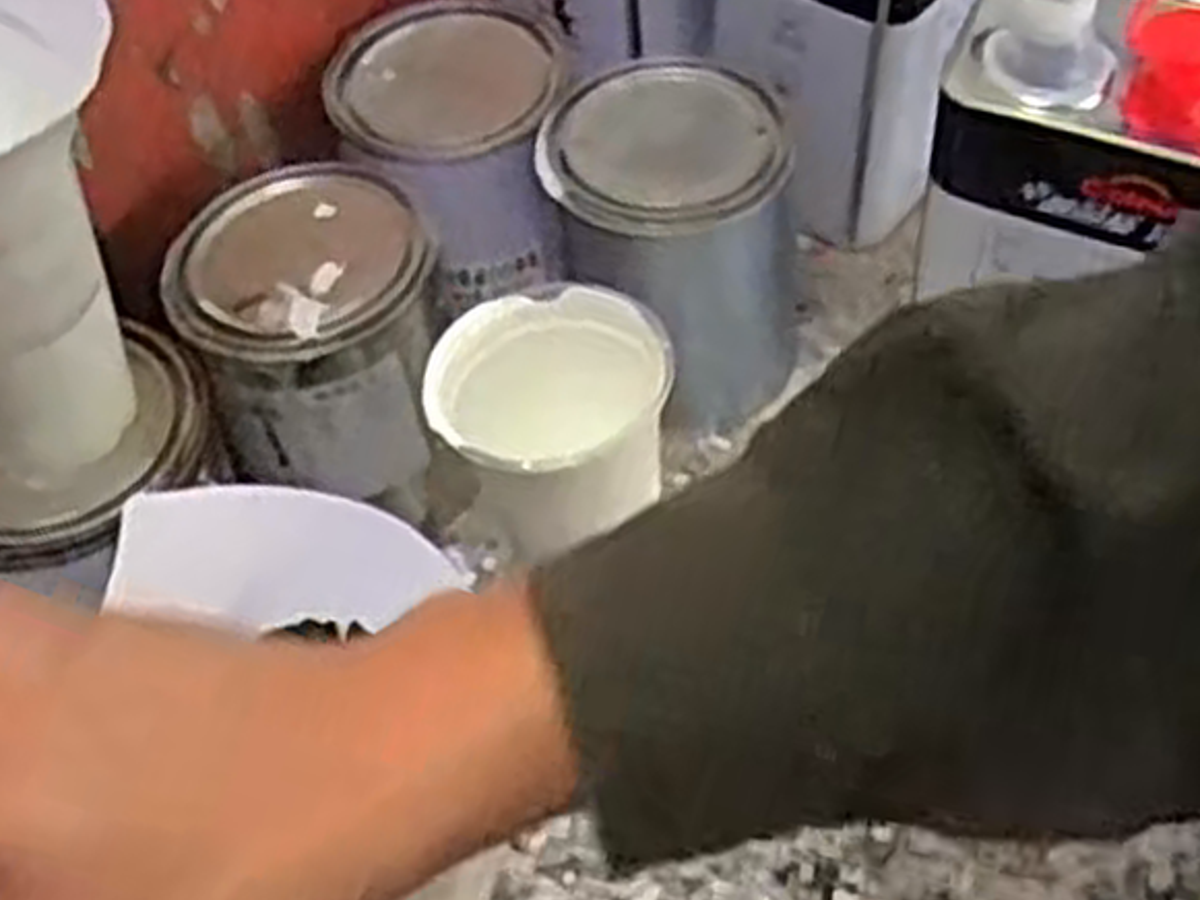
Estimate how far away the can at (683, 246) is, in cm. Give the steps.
Edge pixels: (676, 58), (676, 431)
True size ≈ 16.5 cm
Size in the image = 431 - 58 = 373 px
Focal length ≈ 1630 px
Distance = focal length * true size / size in the image = 1630 * 16.5 / 373 = 72.1 cm
